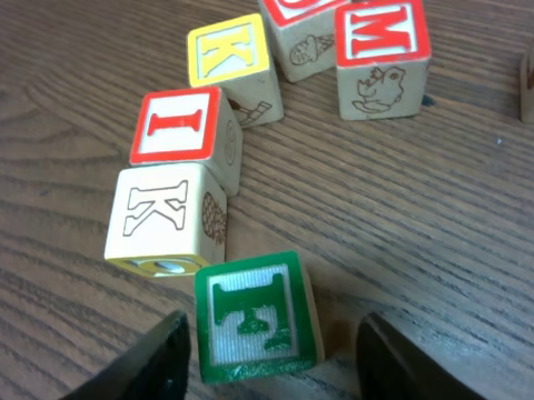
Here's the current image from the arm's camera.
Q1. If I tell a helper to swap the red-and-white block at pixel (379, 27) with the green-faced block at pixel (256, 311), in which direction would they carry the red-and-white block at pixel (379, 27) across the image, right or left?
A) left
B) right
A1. A)

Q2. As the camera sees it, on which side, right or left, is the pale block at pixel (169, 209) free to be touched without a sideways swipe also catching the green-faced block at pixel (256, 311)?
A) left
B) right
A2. A)

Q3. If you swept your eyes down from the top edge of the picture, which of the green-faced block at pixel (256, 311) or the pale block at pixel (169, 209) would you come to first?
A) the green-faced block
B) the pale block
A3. B)

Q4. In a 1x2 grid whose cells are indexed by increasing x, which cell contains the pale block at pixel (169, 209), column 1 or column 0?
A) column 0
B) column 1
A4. A)

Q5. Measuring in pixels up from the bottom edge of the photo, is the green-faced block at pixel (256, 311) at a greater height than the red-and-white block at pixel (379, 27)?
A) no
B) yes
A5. A)

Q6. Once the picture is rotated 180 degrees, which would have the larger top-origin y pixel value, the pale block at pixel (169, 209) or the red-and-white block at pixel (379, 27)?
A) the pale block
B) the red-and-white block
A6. B)

